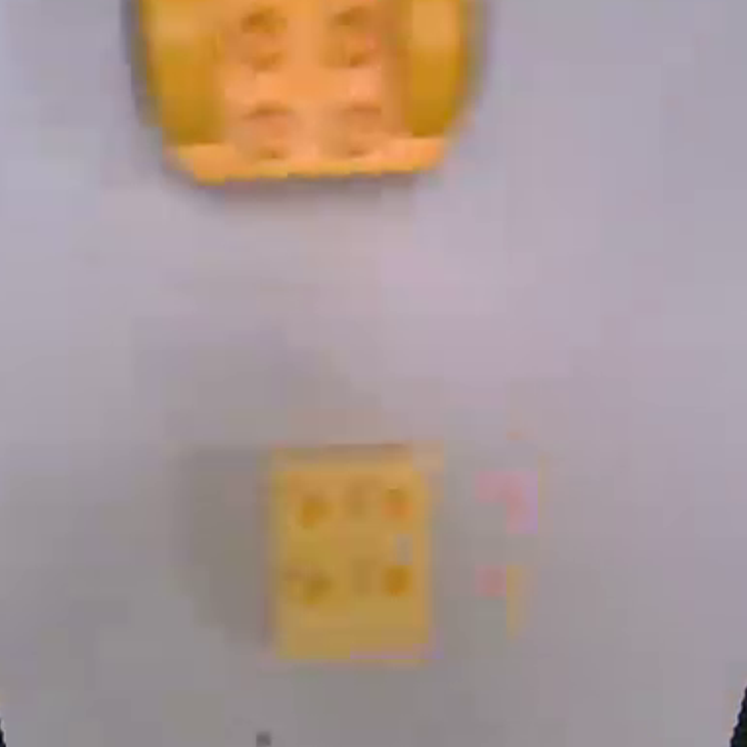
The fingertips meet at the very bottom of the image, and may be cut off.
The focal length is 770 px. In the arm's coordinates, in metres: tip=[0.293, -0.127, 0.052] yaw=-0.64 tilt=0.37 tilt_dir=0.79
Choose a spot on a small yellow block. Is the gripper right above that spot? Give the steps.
Small yellow block: at (352, 507)
Spot straight below the gripper: (353, 582)
Error right in the picture ≈ -0.001 m
Error up in the picture ≈ 0.016 m
Picture right, in the arm's axes = (cos(yaw), sin(yaw)) = (cos(-0.64), sin(-0.64)) = (0.802, -0.597)
Picture up, in the arm's axes = (-sin(yaw), cos(yaw)) = (0.597, 0.802)
Move = error right * picture right + error up * picture up = -0.001 * (0.802, -0.597) + 0.016 * (0.597, 0.802) = (0.009, 0.013) m
New position = tip + move = (0.293, -0.127) + (0.009, 0.013) = (0.302, -0.114) m
Length of the move = sqrt(0.009^2 + 0.013^2) = 0.016 m
Lined up (within 0.02 m)? 0.016 < 0.02, so yes
